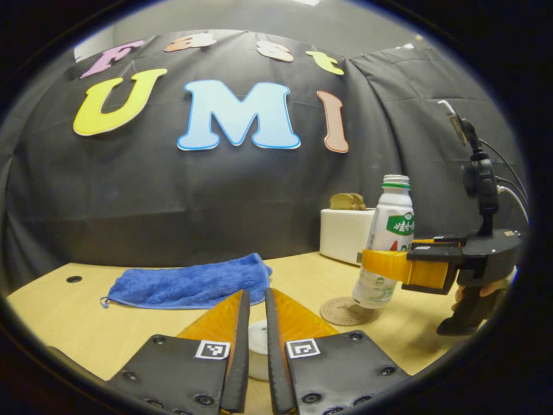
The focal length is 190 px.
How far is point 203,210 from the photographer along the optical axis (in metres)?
0.48

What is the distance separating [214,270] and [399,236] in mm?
382

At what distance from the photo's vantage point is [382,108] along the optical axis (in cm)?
49.6

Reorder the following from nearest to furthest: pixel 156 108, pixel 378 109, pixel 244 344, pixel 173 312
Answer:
pixel 244 344 → pixel 173 312 → pixel 156 108 → pixel 378 109

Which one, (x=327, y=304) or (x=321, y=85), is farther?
(x=321, y=85)

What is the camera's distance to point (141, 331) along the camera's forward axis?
0.516 feet

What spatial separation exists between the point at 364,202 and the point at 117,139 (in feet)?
3.04

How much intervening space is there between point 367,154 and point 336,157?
0.18 m

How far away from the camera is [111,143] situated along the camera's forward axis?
0.36m

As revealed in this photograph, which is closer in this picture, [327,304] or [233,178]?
[327,304]

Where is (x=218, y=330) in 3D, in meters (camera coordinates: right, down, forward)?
(-0.029, 0.077, 0.075)

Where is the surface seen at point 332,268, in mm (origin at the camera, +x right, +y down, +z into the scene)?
(158, 188, 464)

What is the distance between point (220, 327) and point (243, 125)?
1.885 ft

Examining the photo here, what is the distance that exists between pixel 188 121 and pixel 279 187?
374mm

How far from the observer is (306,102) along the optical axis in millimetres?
586

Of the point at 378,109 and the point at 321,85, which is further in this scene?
the point at 321,85

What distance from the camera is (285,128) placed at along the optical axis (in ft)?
1.82

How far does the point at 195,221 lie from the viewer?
476 mm

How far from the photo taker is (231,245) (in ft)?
1.70

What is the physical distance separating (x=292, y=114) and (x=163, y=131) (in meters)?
0.43

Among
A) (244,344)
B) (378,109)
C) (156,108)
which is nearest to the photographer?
(244,344)

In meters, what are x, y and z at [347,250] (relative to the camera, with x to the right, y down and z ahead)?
(0.203, 0.135, 0.478)

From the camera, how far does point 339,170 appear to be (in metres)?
0.64
